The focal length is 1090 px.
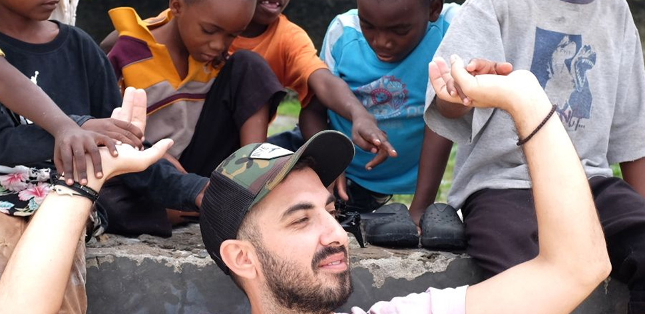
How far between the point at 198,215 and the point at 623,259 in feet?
4.47

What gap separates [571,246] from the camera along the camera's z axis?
231 centimetres

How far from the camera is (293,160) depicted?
2.30 m

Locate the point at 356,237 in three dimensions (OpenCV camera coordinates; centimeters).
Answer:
(10, 24, 329)

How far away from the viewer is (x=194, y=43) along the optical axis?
3.52 metres

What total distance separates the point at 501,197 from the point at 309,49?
3.66ft

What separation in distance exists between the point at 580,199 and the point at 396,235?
891 millimetres

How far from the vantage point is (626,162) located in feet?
11.0

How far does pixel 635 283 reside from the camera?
2910 mm

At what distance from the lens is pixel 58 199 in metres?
2.28

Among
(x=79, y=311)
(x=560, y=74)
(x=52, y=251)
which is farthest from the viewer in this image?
(x=560, y=74)

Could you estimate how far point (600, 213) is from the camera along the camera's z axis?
3.02m

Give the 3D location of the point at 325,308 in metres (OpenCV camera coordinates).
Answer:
(0.01, 0.32, 2.29)

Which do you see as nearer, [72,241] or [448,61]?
[72,241]

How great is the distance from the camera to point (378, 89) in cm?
375

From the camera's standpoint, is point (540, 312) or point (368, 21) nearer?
point (540, 312)

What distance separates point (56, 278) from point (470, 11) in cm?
153

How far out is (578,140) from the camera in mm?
3222

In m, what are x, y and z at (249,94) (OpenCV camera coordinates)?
(-0.24, -0.20, 3.50)

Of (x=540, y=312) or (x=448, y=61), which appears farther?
(x=448, y=61)

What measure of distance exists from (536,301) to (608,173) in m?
1.01

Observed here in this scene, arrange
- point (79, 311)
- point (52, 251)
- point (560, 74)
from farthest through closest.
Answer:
point (560, 74), point (79, 311), point (52, 251)

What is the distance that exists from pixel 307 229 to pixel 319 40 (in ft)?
32.1
